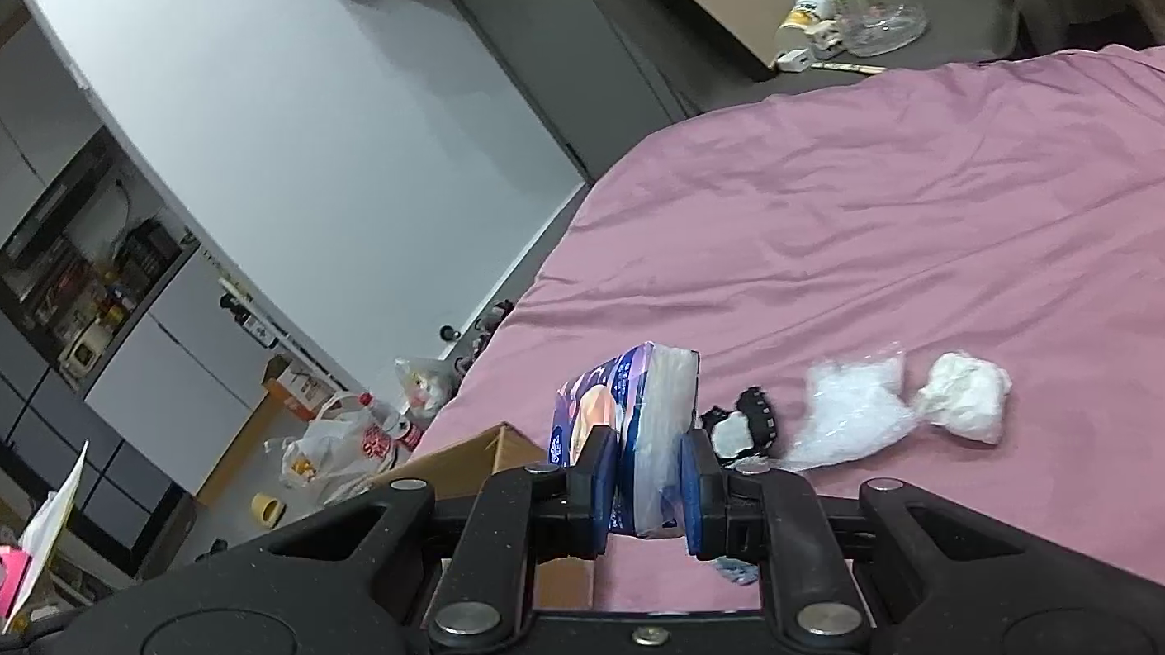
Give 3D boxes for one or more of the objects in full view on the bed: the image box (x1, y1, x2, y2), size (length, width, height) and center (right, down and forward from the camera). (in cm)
- white crumpled tissue: [913, 352, 1011, 445], [4.0, 4.0, 3.9], [18.8, 4.1, 25.6] cm

